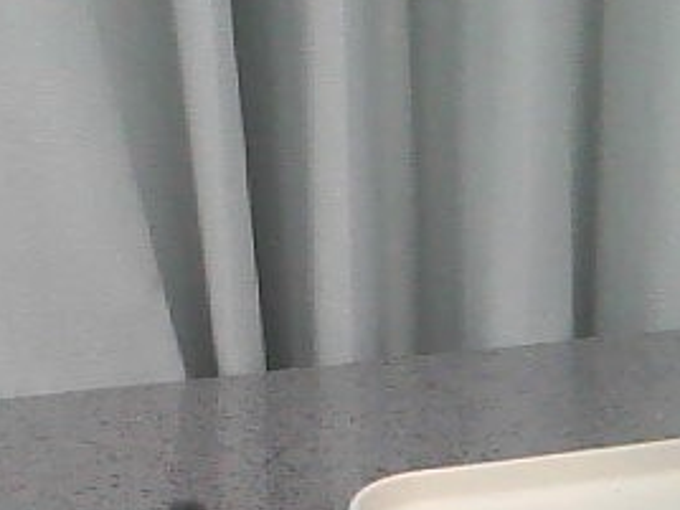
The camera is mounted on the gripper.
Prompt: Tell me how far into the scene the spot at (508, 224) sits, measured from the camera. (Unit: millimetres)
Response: 688mm

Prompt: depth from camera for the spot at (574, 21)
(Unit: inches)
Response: 27.6in

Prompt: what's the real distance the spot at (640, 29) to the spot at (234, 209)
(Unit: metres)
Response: 0.247m

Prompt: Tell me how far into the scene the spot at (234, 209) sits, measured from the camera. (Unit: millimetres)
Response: 644mm

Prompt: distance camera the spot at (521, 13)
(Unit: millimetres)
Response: 665mm

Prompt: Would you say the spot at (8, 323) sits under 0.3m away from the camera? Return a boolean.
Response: false

